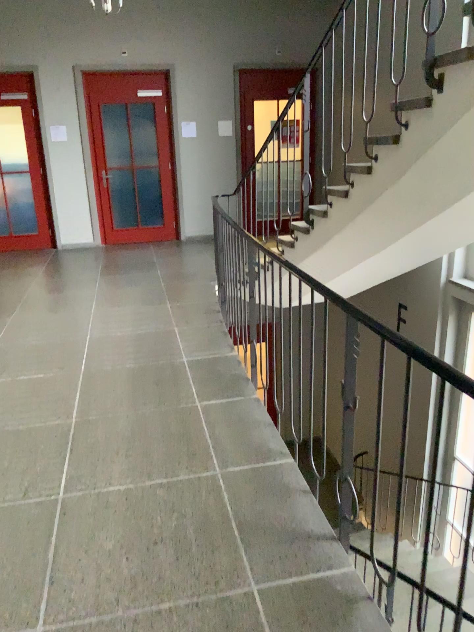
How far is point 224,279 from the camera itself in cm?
352

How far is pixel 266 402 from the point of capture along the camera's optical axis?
2.99m

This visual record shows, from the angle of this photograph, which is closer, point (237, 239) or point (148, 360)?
point (237, 239)

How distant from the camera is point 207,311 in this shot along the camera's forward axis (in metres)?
4.72

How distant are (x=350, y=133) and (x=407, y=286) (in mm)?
1944

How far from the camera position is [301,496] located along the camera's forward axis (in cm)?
222

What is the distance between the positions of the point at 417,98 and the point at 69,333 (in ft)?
10.0

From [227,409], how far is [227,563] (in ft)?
3.77

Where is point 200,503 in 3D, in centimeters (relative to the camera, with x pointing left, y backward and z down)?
(15, -220, 81)

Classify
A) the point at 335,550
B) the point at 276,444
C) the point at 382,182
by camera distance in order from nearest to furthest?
1. the point at 335,550
2. the point at 276,444
3. the point at 382,182

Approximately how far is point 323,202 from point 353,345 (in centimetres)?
211

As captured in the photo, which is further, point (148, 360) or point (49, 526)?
point (148, 360)

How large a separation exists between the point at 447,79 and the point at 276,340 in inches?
55.6

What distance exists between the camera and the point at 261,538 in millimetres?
1994

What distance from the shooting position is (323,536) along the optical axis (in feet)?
6.54

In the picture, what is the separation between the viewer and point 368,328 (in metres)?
1.73

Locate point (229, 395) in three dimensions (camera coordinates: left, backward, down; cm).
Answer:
(4, -315, 52)

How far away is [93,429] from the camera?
9.11ft

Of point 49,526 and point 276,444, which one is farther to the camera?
point 276,444

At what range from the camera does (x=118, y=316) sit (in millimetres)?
4645

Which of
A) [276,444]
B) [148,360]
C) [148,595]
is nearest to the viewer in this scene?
[148,595]

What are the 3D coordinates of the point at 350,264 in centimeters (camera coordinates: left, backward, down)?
(-88, -406, -35)

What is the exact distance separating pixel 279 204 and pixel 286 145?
0.47 metres
